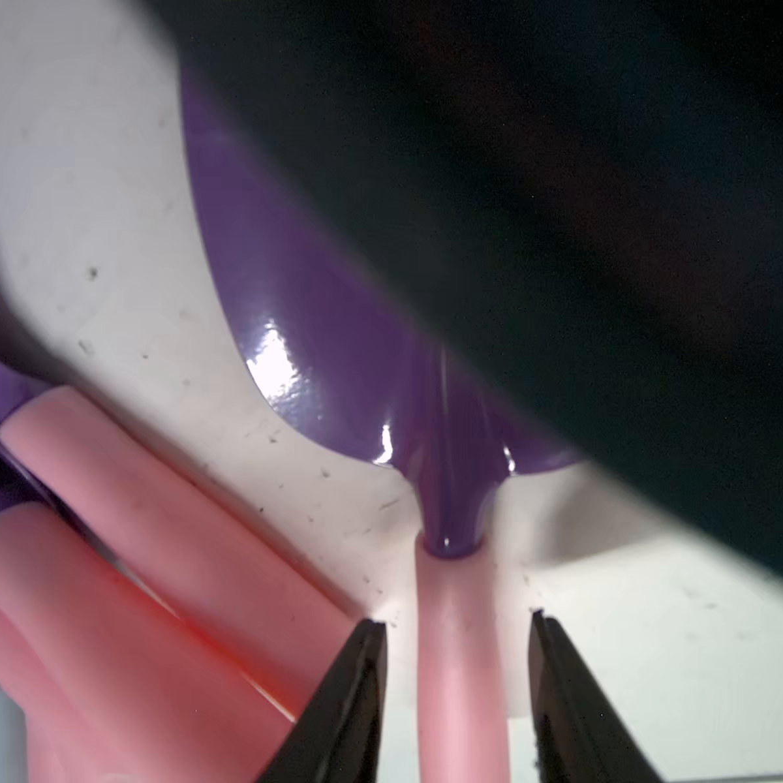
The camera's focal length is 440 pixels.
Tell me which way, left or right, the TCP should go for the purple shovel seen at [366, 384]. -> Left
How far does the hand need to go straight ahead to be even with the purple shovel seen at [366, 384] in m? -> 0.017 metres
